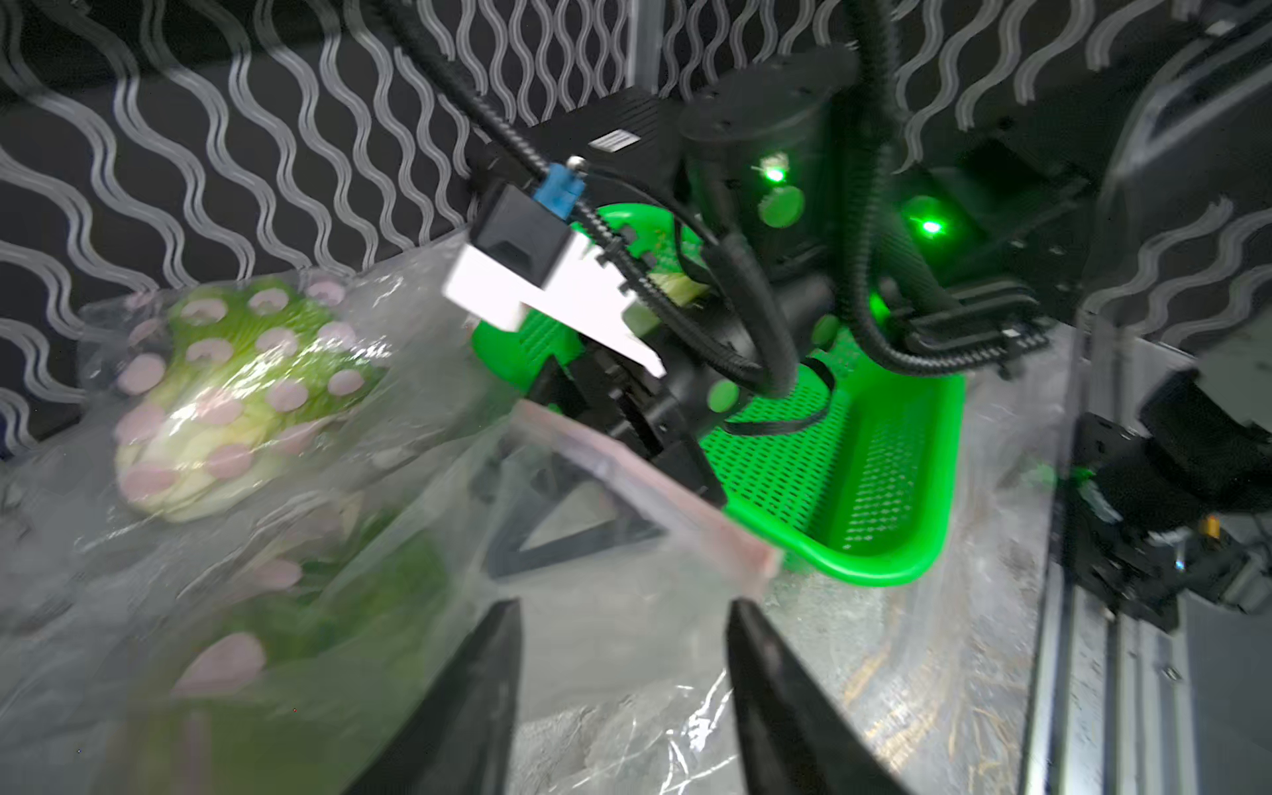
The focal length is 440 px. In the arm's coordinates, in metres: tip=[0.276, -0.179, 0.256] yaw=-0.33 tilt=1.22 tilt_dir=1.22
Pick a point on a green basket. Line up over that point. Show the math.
Green basket: at (841, 489)
Going straight down, the gripper lands at: (606, 753)
Gap right in the picture ~ 0.204 m
Gap up in the picture ~ 0.170 m
Picture right, in the arm's axes = (cos(yaw), sin(yaw)) = (cos(-0.33), sin(-0.33)) = (0.946, -0.324)
Picture up, in the arm's axes = (-sin(yaw), cos(yaw)) = (0.324, 0.946)
Move = gap right * picture right + gap up * picture up = 0.204 * (0.946, -0.324) + 0.170 * (0.324, 0.946) = (0.248, 0.095) m
Goal = tip + move = (0.276, -0.179) + (0.248, 0.095) = (0.524, -0.084) m
Distance to move = sqrt(0.248**2 + 0.095**2) = 0.266 m
Lined up before the move (within 0.02 m)? 0.266 >= 0.02, so no
